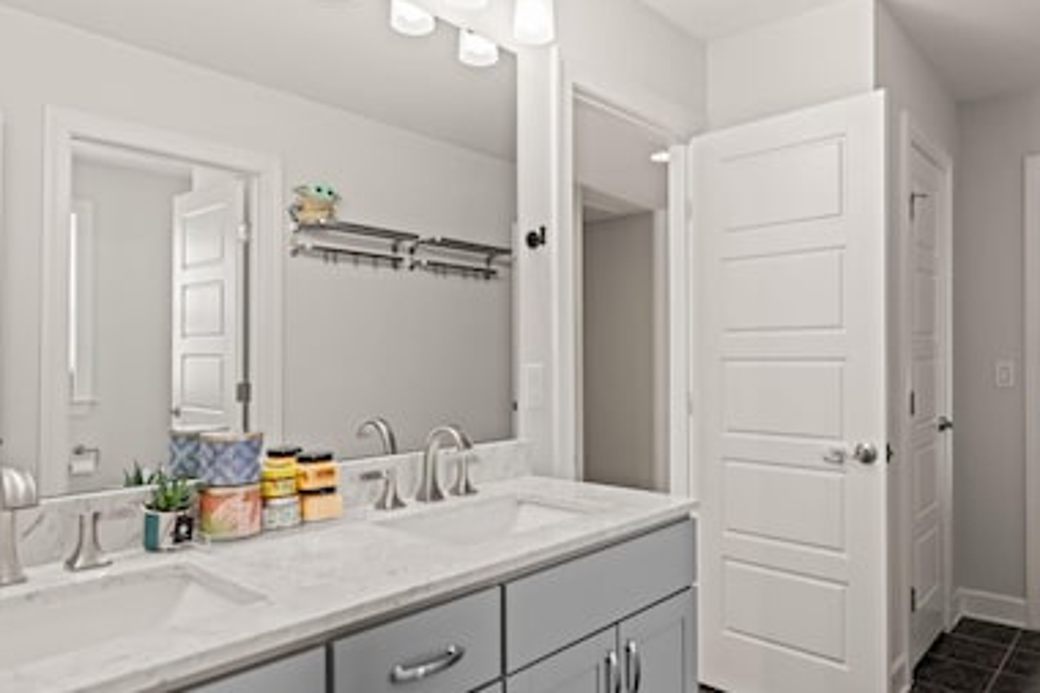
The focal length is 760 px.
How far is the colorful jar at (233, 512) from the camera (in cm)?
138.4
